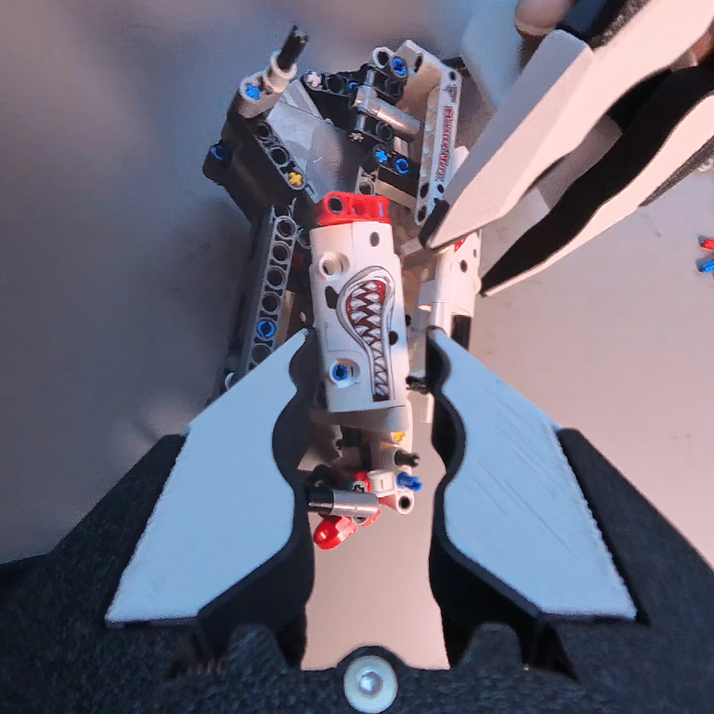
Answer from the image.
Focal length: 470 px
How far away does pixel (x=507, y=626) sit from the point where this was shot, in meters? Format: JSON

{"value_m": 0.058}

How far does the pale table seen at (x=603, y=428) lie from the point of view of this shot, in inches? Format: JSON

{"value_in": 9.0}

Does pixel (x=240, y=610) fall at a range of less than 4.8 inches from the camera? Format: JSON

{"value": true}

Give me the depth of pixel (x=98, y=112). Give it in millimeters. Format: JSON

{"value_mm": 211}

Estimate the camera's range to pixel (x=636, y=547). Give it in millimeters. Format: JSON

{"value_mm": 68}

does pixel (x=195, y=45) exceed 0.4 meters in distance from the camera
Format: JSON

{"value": false}

